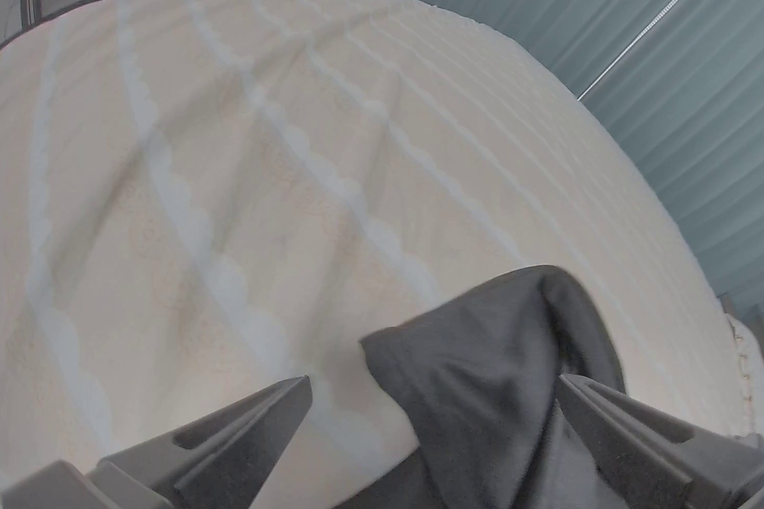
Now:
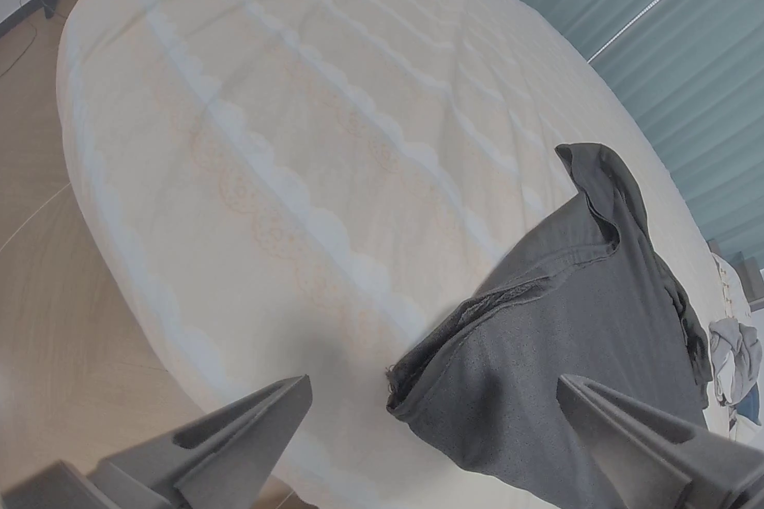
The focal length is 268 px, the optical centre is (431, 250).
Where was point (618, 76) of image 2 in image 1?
[616, 112]
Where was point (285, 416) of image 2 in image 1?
on the gripper
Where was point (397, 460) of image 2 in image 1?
out of view
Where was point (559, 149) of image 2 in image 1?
[366, 348]
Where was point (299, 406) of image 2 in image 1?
on the gripper
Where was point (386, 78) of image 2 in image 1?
out of view
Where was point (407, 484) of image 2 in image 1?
out of view
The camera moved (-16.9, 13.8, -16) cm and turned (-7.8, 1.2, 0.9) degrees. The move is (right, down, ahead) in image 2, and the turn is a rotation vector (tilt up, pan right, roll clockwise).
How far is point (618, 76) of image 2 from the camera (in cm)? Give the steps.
Match in image 1: (616, 112)
Lens distortion: too large to triangulate
Estimated depth ≈ 108.2 cm
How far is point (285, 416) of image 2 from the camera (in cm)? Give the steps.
Match in image 1: it moves with the camera, so can't triangulate
Estimated depth ≈ 7.2 cm
